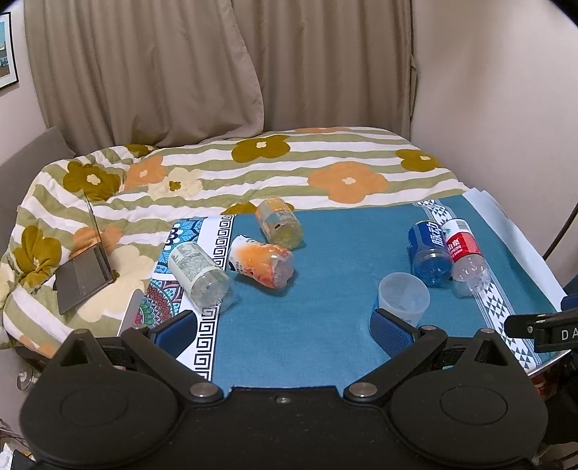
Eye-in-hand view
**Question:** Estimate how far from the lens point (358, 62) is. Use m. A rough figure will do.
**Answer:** It's roughly 1.19 m from the lens.

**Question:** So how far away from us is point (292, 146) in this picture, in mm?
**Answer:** It's roughly 1138 mm from the lens.

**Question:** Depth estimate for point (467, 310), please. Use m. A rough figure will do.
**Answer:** Approximately 0.33 m.

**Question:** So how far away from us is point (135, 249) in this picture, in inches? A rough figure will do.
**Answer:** 30 in.

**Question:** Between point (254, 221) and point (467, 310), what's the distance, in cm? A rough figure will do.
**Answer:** Estimated: 41 cm.

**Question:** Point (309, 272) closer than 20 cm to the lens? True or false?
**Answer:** false

